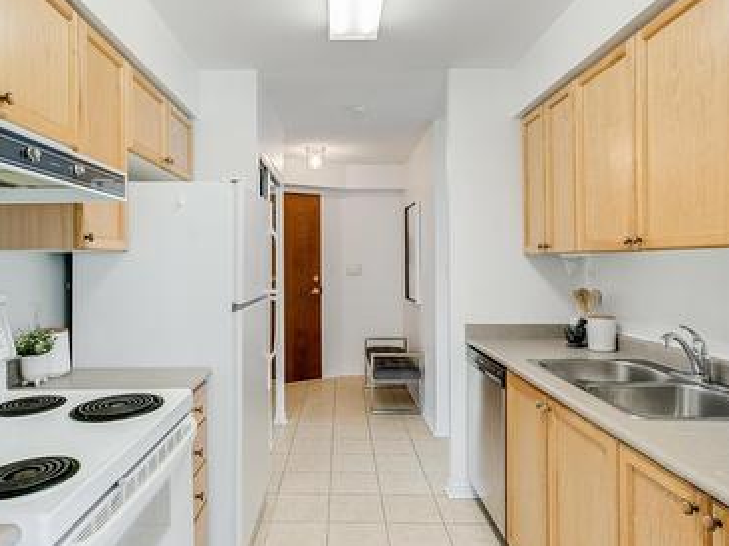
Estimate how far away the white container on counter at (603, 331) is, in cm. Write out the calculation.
Edge pixels: (601, 315), (601, 353)
Real size ≈ 18.0 cm
Size in pixels = 353 − 315 = 38 px
Focal length ≈ 510 px
Distance = focal length × real size ÷ size in pixels = 510 × 18.0 ÷ 38 = 241.6 cm
